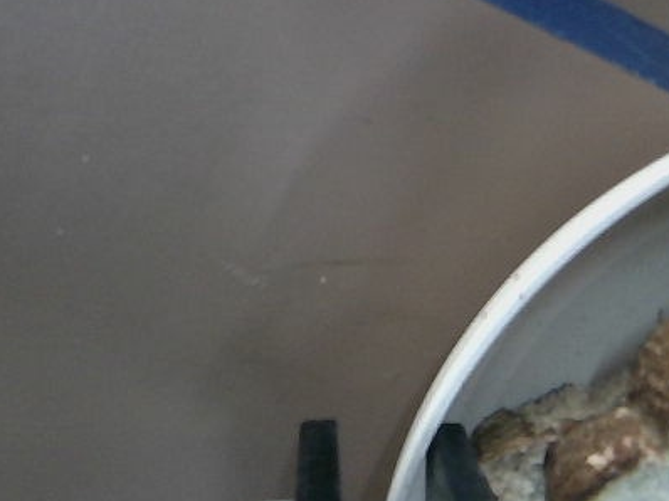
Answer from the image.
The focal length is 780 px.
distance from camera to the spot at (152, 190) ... 0.148 metres
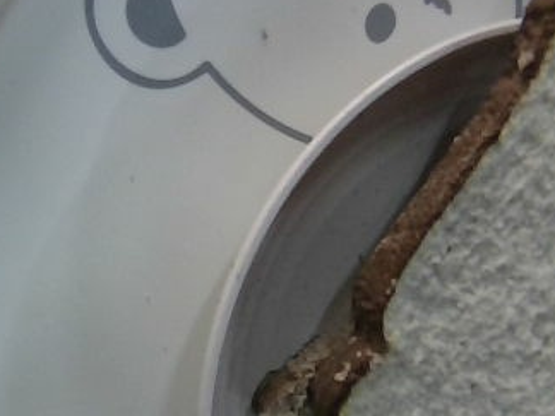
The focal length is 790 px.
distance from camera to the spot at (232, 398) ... 0.206 metres
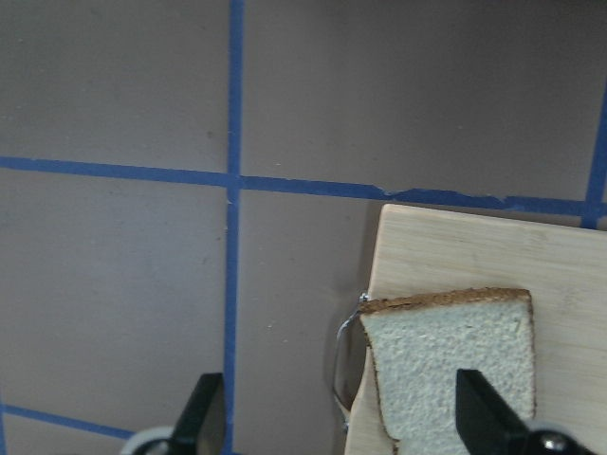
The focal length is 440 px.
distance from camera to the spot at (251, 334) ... 0.345 metres
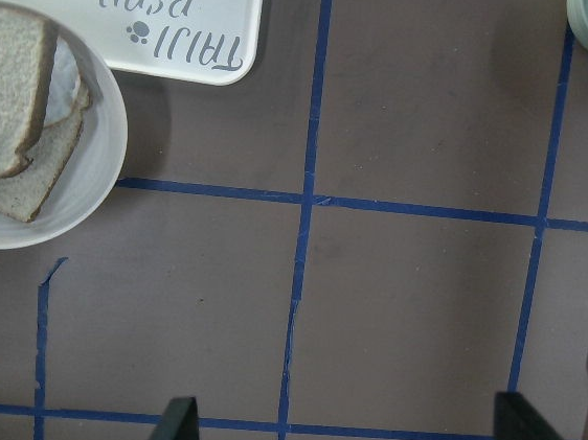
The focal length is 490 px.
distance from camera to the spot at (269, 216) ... 0.481 metres
